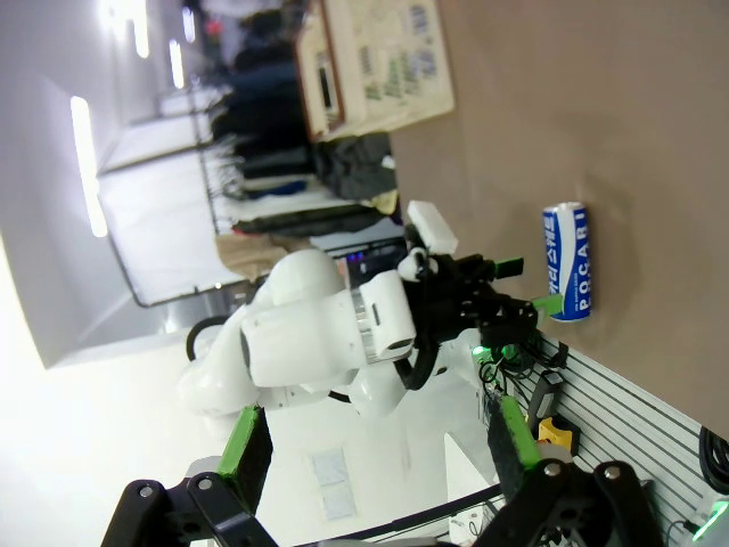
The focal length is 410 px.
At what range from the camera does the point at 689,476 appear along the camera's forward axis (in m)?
0.429

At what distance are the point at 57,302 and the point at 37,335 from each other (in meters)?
0.283

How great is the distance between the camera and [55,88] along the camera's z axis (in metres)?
1.520

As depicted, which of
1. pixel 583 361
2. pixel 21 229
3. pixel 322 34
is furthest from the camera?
pixel 21 229

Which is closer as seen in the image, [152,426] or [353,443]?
[152,426]

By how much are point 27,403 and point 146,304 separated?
83.2 cm

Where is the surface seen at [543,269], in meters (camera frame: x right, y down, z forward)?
(0.249, -0.010, 0.536)

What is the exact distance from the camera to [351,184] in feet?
5.550

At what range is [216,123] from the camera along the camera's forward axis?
68.32 inches

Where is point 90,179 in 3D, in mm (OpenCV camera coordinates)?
(-1344, -479, 1700)

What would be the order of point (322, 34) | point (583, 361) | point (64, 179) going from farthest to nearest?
point (64, 179)
point (583, 361)
point (322, 34)

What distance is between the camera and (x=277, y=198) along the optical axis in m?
1.795

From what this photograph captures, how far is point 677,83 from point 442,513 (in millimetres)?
677

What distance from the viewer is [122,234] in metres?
1.856

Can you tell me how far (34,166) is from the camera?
158.1 centimetres

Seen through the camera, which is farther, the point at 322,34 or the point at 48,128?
the point at 48,128

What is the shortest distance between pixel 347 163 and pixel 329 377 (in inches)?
53.98

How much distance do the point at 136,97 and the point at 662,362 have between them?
2143 mm

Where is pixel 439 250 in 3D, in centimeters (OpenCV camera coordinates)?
(7.6, -2.7, 41.3)

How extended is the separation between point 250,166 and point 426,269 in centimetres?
152.2

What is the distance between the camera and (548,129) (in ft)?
1.493

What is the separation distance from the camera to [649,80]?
28.5 cm
